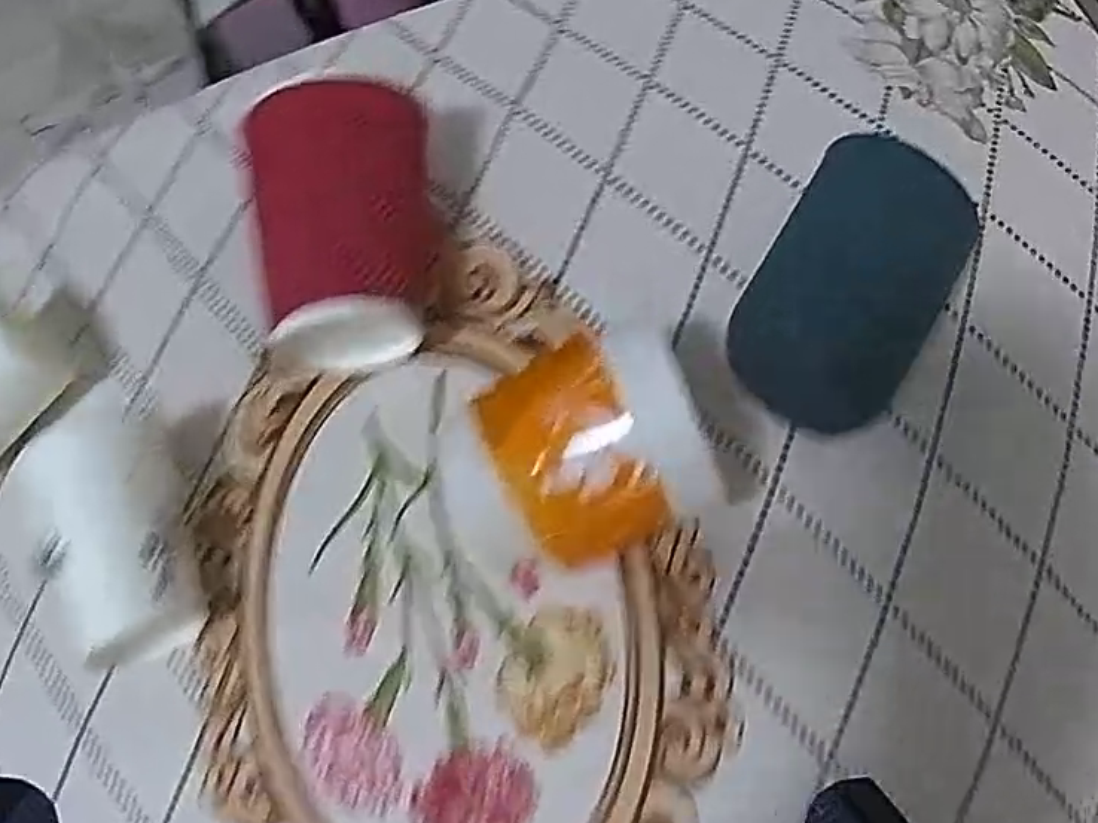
Which way, left or right in the image, would the red cup at <332, 148> be shoved if the white cup at <101, 482> were pushed straight into it? right
With only leftward moves allowed in the camera's view, which of the white cup at <101, 482> or the red cup at <332, 148> should be moved to close the gap between them? the red cup
